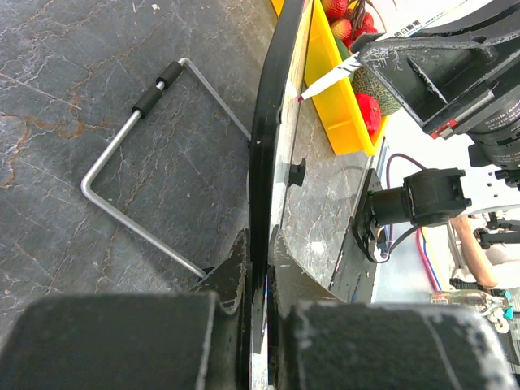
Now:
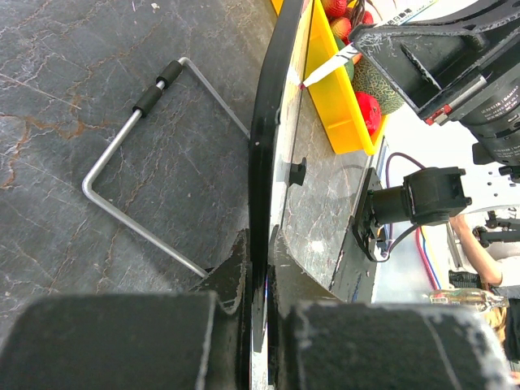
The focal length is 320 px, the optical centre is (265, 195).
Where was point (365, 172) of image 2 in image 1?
[365, 173]
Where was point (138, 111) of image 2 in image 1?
[138, 112]
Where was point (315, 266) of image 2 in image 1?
[315, 266]
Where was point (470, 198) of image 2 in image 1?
[469, 199]
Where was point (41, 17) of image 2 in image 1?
[42, 18]
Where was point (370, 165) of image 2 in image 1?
[371, 166]
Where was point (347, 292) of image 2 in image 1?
[346, 292]
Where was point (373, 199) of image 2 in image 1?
[373, 200]
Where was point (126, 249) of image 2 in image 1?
[125, 249]
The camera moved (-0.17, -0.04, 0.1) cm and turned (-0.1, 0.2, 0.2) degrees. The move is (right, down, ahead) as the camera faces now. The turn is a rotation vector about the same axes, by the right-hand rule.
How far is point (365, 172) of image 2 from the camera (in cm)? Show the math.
Same point in image 1: (365, 173)
Lens distortion: small
With the camera's turn undone = (365, 173) rotated by (0.1, -0.2, -0.2) degrees = (364, 172)
Disparity in x = 364 - 365 = -1 px, too small to triangulate
Depth by eye: about 61.9 cm
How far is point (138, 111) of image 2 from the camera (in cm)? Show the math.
Same point in image 1: (138, 112)
Lens distortion: small
With the camera's turn undone = (138, 112) rotated by (0.1, -0.2, -0.2) degrees = (136, 112)
Disparity in x = 136 - 138 = -2 px, too small to triangulate
Depth by eye: about 21.9 cm
